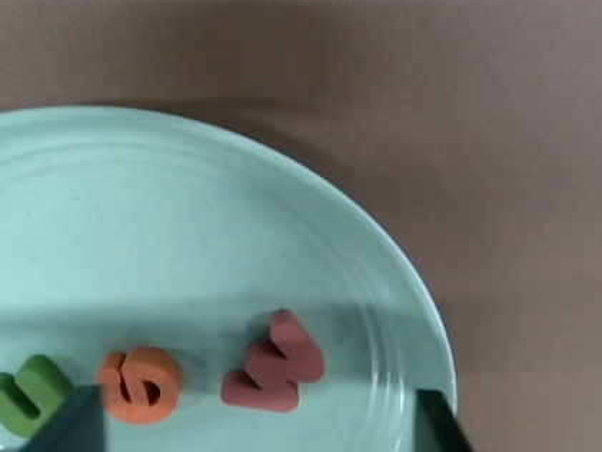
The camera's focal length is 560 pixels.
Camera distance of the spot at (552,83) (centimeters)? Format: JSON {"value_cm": 15.6}
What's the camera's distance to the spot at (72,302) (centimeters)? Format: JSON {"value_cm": 17.2}
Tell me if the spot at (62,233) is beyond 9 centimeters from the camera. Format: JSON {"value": true}
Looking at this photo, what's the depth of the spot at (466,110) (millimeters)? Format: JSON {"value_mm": 158}
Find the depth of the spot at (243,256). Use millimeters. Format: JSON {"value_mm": 168}
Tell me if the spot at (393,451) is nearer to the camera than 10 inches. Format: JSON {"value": true}
